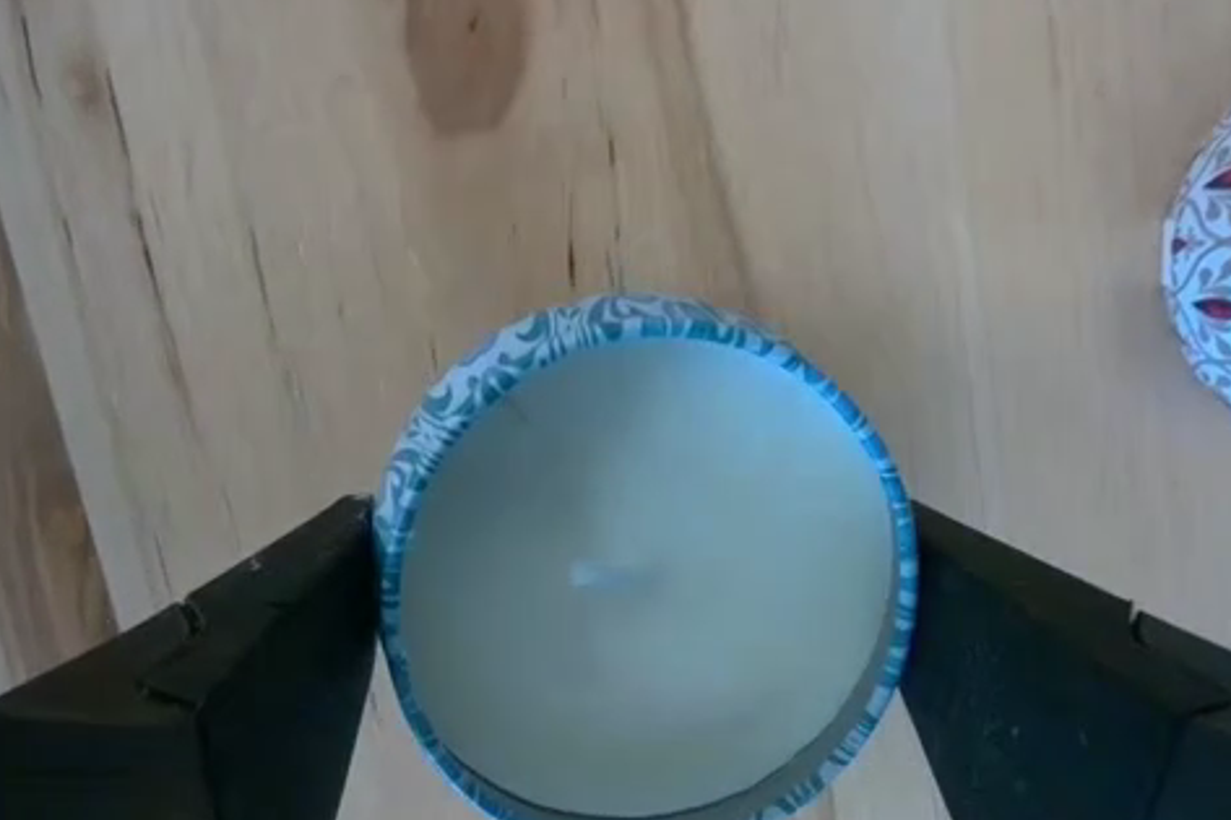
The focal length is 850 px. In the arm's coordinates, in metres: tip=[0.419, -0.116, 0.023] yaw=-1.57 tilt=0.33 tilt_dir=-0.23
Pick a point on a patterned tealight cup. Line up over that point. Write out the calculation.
Patterned tealight cup: pixel (646, 534)
Going straight down, the gripper lands at: (629, 555)
Error right in the picture ≈ 0.000 m
Error up in the picture ≈ 0.005 m
Picture right, in the arm's axes = (cos(yaw), sin(yaw)) = (cos(-1.57), sin(-1.57)) = (0.001, -1.000)
Picture up, in the arm's axes = (-sin(yaw), cos(yaw)) = (1.000, 0.001)
Move = error right * picture right + error up * picture up = 0.000 * (0.001, -1.000) + 0.005 * (1.000, 0.001) = (0.005, 0.000) m
New position = tip + move = (0.419, -0.116) + (0.005, 0.000) = (0.424, -0.116) m
Length of the move = sqrt(0.005^2 + 0.000^2) = 0.005 m
Lined up before moving (within 0.02 m)? 0.005 < 0.02, so yes
